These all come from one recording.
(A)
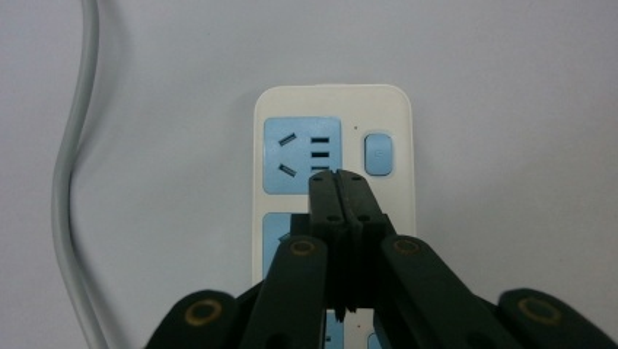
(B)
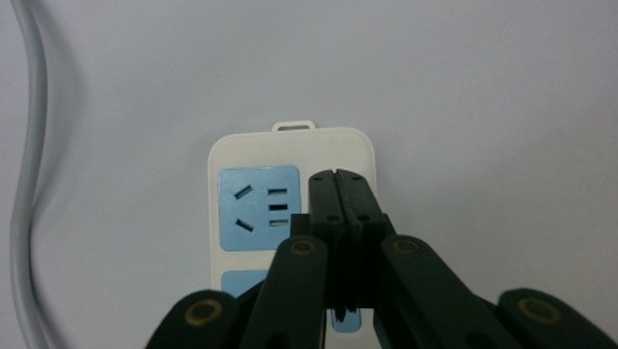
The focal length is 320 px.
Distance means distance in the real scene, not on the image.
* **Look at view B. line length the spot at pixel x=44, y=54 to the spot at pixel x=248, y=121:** 12.2 centimetres.
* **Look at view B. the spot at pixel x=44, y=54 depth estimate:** 17.3 centimetres.
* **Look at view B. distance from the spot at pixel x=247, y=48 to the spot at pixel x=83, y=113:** 9.6 centimetres.
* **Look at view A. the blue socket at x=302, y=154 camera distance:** 13.9 centimetres.
